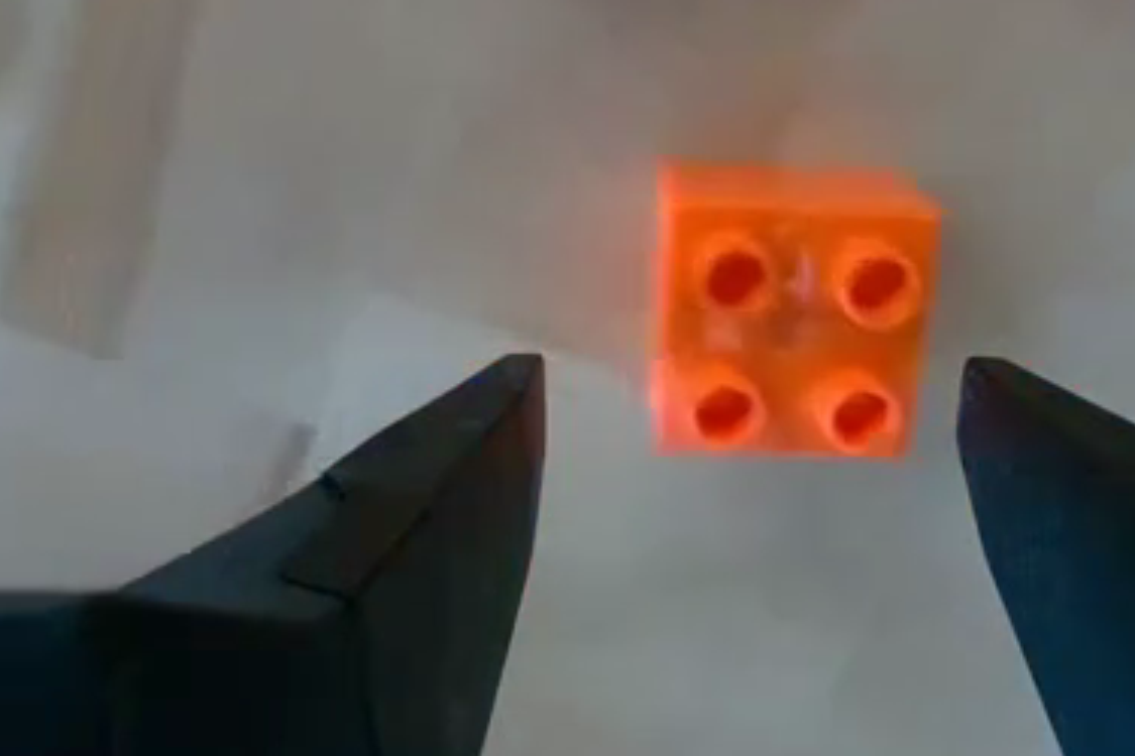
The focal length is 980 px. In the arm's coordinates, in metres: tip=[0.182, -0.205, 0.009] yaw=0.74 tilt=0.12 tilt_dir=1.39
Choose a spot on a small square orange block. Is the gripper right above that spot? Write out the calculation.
Small square orange block: at (797, 316)
Where the gripper would land: (754, 362)
Error right in the picture ≈ 0.005 m
Error up in the picture ≈ 0.006 m
Picture right, in the arm's axes = (cos(yaw), sin(yaw)) = (cos(0.74), sin(0.74)) = (0.738, 0.674)
Picture up, in the arm's axes = (-sin(yaw), cos(yaw)) = (-0.674, 0.738)
Move = error right * picture right + error up * picture up = 0.005 * (0.738, 0.674) + 0.006 * (-0.674, 0.738) = (0.000, 0.008) m
Goal = tip + move = (0.182, -0.205) + (0.000, 0.008) = (0.182, -0.197) m
Length of the move = sqrt(0.000^2 + 0.008^2) = 0.008 m
Lined up (within 0.02 m)? 0.008 < 0.02, so yes
